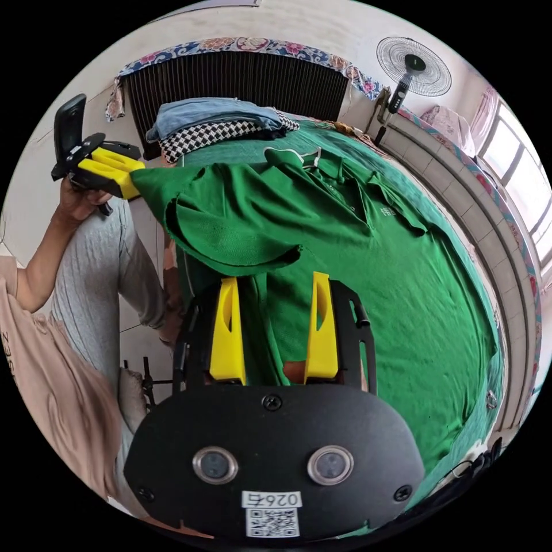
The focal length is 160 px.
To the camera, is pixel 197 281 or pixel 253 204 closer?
pixel 197 281

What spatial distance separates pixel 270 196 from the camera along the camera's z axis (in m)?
0.258

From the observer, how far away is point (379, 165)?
466 millimetres

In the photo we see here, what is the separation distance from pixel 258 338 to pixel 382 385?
7.59 inches

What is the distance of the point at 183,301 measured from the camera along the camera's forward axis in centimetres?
19.8

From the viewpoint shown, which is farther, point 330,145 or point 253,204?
point 330,145

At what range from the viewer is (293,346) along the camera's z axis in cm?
18.1

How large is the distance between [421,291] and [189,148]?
28.06 inches

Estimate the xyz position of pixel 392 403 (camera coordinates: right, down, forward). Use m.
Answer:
(0.171, 0.183, 0.156)

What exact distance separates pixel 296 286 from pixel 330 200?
20.0 cm

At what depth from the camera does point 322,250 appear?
25.0cm

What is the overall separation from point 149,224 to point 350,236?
1172mm

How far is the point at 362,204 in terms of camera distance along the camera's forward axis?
0.292 metres

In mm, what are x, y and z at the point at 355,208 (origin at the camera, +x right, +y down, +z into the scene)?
(169, -150, 301)

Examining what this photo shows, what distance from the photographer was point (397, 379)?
174mm

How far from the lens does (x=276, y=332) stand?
186mm

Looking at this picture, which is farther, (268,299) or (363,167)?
(363,167)

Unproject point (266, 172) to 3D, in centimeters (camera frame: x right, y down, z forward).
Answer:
(-1.9, -20.7, 27.3)

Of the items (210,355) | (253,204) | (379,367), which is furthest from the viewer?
(253,204)

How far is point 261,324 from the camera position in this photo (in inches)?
7.00

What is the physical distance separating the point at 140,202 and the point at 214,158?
3.670 feet

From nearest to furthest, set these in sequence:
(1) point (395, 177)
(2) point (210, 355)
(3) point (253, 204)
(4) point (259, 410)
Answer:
1. (4) point (259, 410)
2. (2) point (210, 355)
3. (3) point (253, 204)
4. (1) point (395, 177)

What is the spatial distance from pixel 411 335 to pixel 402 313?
0.042m
